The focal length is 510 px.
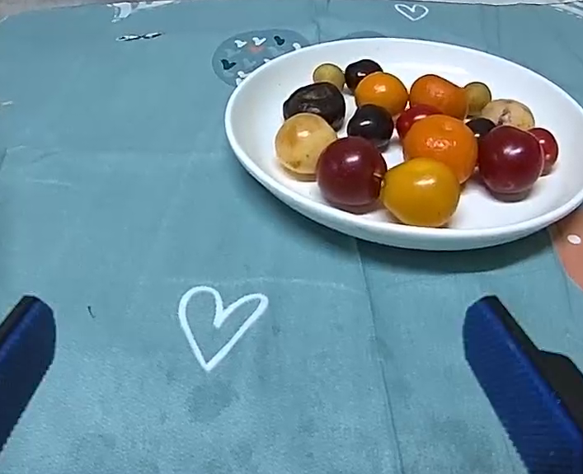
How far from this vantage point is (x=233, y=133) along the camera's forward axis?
302 millimetres

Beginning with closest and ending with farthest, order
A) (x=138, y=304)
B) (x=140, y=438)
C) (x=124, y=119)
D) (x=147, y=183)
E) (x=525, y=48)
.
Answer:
(x=140, y=438) < (x=138, y=304) < (x=147, y=183) < (x=124, y=119) < (x=525, y=48)

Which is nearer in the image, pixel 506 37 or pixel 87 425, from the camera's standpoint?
pixel 87 425

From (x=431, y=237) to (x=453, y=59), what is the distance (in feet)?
0.775

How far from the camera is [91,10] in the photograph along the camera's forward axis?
59.2 cm

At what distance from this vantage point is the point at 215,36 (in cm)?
48.5

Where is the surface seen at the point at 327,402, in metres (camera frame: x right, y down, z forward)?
(0.016, 0.070, 0.205)

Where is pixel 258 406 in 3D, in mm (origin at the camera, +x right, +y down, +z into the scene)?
(-13, 72, 204)

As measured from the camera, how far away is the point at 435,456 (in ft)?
0.601

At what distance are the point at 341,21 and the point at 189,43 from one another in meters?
0.159

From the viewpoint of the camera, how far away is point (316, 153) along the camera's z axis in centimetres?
29.2

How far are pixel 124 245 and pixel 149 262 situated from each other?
0.021 metres

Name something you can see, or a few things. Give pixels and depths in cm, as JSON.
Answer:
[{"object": "white oval plate", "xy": [562, 110], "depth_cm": 33.1}, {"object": "yellow-orange fruit", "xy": [420, 193], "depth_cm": 25.4}, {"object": "round table", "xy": [91, 159], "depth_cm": 33.3}]

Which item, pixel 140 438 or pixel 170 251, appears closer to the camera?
pixel 140 438

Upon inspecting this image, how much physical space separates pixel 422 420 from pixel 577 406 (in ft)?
0.431

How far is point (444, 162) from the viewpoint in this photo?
27.8cm

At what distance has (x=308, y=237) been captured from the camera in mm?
280

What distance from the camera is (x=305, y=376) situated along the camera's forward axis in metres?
0.215
